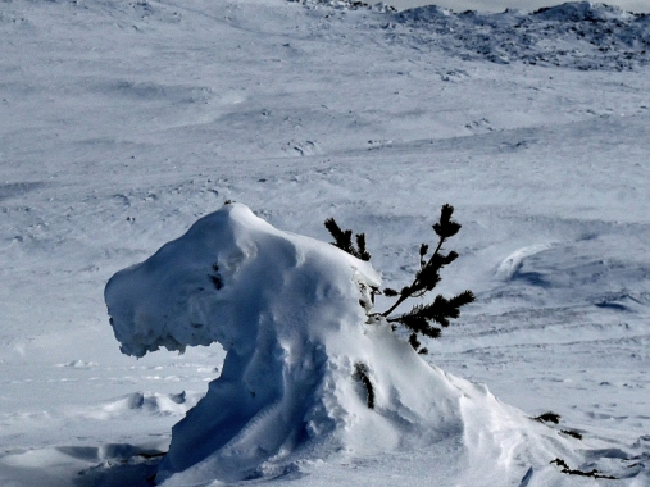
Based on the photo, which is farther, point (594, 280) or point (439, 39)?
point (439, 39)

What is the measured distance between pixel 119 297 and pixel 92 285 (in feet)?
23.8

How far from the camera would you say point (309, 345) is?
5.00m

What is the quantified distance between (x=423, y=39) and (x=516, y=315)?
16.0 meters

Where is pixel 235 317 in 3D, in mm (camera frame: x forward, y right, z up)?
(5185, -409, -336)

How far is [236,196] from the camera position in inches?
597

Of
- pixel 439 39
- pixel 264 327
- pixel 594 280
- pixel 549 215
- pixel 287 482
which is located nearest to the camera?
pixel 287 482

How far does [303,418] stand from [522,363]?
4.67 meters

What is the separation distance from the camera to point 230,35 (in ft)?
85.2

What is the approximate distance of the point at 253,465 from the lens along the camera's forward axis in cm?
466

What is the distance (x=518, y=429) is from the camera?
5.11 metres

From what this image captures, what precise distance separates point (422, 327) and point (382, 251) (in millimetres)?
7938

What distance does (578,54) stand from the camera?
83.4 feet

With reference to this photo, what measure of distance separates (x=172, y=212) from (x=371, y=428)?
9952 mm

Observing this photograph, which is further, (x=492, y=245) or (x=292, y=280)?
(x=492, y=245)

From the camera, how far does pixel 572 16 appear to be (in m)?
27.9

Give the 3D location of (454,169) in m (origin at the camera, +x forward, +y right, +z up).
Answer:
(16.40, 1.81, 1.03)

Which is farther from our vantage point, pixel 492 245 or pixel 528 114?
pixel 528 114

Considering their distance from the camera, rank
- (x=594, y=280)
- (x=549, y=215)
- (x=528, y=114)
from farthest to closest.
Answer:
(x=528, y=114) → (x=549, y=215) → (x=594, y=280)

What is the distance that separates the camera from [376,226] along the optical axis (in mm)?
13925

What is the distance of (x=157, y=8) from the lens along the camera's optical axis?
27758 mm

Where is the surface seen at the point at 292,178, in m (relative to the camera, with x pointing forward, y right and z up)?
(15.76, -0.45, 0.88)

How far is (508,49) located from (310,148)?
29.8 ft
